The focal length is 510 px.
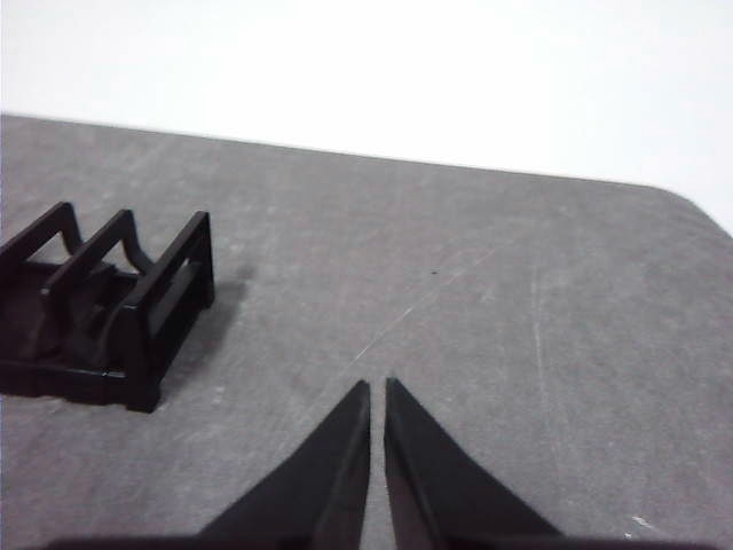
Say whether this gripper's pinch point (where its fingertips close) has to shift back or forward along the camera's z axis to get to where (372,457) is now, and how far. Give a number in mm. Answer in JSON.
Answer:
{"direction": "forward", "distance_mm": 180}

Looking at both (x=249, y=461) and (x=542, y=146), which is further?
(x=542, y=146)

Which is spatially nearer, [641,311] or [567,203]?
[641,311]

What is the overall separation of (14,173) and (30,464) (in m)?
0.409

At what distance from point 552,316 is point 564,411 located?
0.373 feet

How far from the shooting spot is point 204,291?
1.294 feet

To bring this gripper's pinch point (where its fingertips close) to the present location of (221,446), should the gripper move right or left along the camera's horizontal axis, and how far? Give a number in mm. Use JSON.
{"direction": "left", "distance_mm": 89}

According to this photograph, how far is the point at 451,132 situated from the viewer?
0.710 metres

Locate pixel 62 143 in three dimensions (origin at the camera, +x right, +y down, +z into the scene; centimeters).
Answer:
(-38.7, -16.0, 64.1)

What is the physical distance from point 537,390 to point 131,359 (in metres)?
0.266

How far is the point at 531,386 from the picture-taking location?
370 millimetres

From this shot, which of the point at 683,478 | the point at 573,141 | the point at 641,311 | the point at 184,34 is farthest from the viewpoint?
the point at 573,141

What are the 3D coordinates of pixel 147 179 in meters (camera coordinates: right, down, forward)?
(-0.258, -0.106, 0.586)

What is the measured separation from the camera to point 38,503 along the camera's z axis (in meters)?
0.255

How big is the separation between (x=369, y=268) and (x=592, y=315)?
0.202 meters

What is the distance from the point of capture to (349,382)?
352 millimetres

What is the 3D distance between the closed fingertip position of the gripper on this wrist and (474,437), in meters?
0.222

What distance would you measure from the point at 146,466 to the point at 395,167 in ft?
1.712

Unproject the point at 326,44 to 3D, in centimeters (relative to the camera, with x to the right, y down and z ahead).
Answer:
(-6.2, -29.0, 65.7)

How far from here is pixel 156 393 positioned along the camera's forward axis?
1.032 ft

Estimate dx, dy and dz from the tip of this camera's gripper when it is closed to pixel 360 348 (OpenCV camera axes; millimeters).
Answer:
(-13, 27, 260)

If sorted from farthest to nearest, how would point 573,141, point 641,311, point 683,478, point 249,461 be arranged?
point 573,141 > point 641,311 > point 683,478 > point 249,461

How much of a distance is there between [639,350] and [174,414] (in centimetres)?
35.2

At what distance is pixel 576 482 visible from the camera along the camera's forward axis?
30.3 cm

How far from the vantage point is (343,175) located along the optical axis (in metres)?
0.666

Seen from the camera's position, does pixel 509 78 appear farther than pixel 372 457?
Yes

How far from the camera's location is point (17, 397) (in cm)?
31.0
